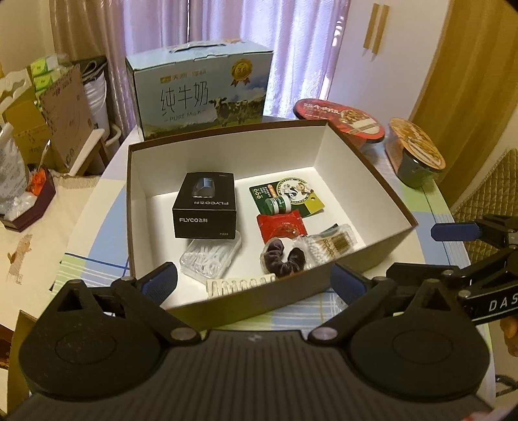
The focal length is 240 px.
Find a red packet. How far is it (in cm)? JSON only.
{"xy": [281, 227], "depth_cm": 35.3}
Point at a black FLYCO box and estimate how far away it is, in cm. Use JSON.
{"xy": [206, 207], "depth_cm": 28.7}
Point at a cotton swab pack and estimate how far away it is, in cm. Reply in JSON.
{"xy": [330, 246], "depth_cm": 33.5}
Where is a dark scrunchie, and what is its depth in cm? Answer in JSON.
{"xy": [283, 259], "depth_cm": 33.2}
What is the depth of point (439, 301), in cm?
6.9
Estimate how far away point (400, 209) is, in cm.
29.1
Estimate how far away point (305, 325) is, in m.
0.290
